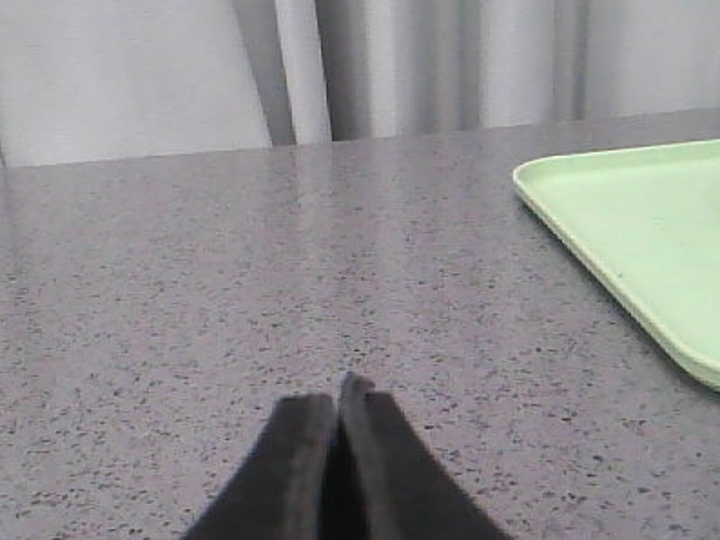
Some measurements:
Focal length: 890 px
Comparing how far pixel (216,160) and pixel (583,522) are from the camera, the farther is pixel (216,160).
From the look of it, pixel (448,455) is 27.7 centimetres from the camera.
Pixel (127,176) is at a depth of 60.1 centimetres.
The camera depth at pixel (66,95) is 62.5 centimetres.
The camera is separated from pixel (679,216) by 45.1 centimetres.
The camera's distance to pixel (236,15) comes out to 61.8 centimetres.
